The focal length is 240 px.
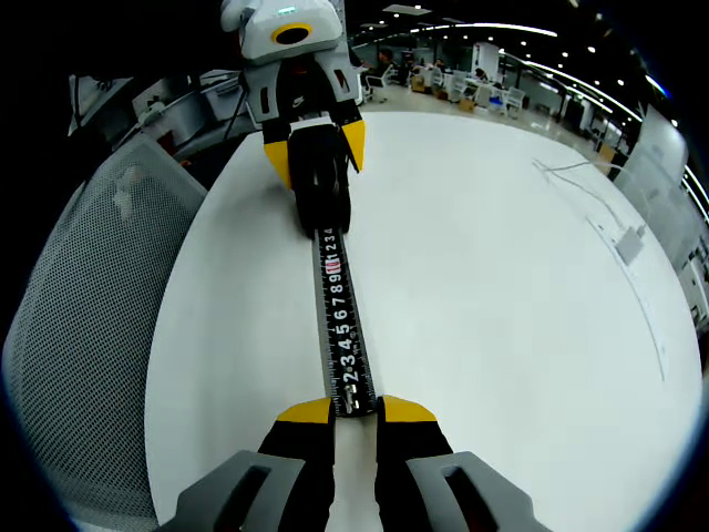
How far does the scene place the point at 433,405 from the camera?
0.117 meters

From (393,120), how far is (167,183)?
447 millimetres

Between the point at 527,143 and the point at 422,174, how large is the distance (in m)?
0.383

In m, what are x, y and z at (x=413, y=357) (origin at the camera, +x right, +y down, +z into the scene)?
(0.034, 0.046, 0.135)

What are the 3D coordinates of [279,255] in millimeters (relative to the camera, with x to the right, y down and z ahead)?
(-65, -23, 189)

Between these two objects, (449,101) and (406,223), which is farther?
(449,101)

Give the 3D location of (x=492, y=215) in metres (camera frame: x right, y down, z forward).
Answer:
(0.136, -0.068, 0.202)

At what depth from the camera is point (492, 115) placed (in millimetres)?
2533

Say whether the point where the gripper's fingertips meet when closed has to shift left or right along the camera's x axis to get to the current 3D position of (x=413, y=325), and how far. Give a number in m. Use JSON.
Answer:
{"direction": "right", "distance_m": 0.032}

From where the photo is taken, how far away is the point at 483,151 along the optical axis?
30.7 centimetres

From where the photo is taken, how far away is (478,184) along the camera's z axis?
0.238m

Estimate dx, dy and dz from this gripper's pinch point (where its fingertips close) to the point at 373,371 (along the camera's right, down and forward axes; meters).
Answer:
(0.006, -0.009, 0.007)

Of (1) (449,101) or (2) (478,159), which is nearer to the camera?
(2) (478,159)

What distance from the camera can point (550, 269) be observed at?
16.1 cm

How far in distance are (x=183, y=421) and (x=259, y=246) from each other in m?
0.161

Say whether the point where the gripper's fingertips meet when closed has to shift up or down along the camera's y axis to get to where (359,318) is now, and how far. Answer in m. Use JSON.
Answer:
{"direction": "up", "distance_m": 0.039}

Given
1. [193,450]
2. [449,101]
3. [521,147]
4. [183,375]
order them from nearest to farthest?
1. [193,450]
2. [183,375]
3. [521,147]
4. [449,101]

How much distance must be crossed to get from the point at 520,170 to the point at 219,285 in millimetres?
420

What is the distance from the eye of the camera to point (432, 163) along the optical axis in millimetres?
273

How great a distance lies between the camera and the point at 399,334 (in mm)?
145

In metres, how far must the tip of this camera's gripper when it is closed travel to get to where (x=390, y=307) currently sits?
0.057

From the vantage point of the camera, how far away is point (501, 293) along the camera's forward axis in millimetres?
154

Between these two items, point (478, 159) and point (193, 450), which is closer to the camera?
point (193, 450)

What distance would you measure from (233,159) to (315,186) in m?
0.315

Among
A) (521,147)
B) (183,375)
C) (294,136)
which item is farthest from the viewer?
(521,147)

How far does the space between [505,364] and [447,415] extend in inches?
2.06

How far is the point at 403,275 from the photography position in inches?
6.68
